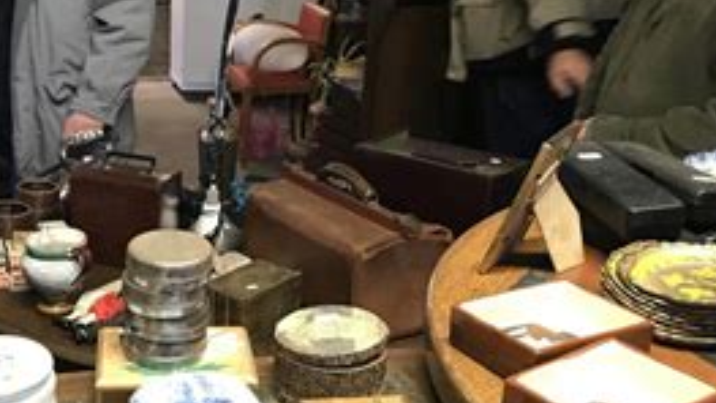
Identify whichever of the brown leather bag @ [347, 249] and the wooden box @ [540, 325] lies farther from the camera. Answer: brown leather bag
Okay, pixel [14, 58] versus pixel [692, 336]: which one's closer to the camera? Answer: pixel [692, 336]
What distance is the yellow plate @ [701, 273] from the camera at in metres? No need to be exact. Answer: 1.9
